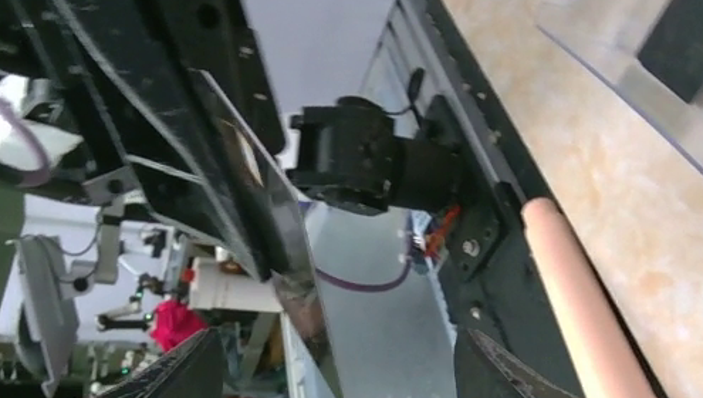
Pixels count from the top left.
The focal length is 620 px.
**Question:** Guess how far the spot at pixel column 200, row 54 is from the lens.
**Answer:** approx. 19.0 centimetres

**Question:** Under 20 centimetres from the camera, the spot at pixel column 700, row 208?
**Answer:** no

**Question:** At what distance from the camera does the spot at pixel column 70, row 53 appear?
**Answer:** approx. 20.6 centimetres

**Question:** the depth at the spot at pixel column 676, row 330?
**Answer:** approx. 32.2 centimetres

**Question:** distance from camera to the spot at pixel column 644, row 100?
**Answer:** approx. 37.3 centimetres

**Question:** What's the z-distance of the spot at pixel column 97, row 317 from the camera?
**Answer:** approx. 286.2 centimetres

